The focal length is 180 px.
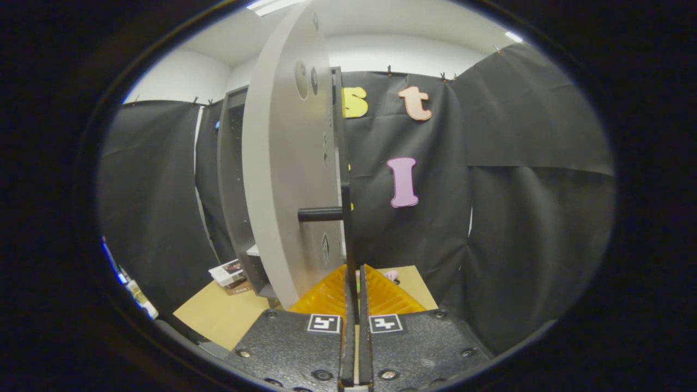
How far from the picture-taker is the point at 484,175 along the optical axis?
2.273 ft

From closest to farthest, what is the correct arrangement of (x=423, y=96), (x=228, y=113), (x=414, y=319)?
(x=414, y=319)
(x=228, y=113)
(x=423, y=96)

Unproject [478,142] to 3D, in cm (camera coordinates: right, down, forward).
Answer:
(61.6, -34.3, 68.1)

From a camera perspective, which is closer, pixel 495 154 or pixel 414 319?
pixel 414 319

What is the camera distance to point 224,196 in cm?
37.1

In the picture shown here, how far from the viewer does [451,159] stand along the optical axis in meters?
0.781

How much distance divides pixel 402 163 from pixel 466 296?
0.960 m

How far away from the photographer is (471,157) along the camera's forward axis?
74.6 centimetres

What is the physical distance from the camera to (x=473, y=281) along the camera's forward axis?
29.26 inches

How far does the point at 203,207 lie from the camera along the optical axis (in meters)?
0.843

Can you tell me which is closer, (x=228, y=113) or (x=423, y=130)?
(x=228, y=113)

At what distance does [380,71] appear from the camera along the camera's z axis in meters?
0.698

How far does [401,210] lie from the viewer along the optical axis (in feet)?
2.714

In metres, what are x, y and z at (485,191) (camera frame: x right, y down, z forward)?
(0.643, -0.063, 0.702)

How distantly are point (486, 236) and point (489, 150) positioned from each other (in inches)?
18.93

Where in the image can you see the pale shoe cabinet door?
[283,180]

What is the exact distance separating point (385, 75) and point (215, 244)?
60.83 inches

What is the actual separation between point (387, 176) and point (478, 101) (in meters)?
0.679
